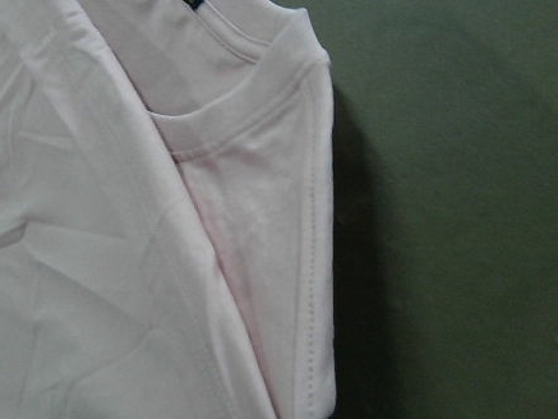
Operator: Can you tell me which is farther away, the spot at pixel (x=521, y=7) or the spot at pixel (x=3, y=58)?
Robot: The spot at pixel (x=3, y=58) is the more distant one.
Operator: Compute the depth of the spot at pixel (x=478, y=95) in camera coordinates. A rough figure will do.
Robot: 23 cm or so.
Operator: What is the Euclidean distance between the spot at pixel (x=478, y=95) and the spot at pixel (x=335, y=295)? A rough figure will do.
Robot: It comes to 10 cm.
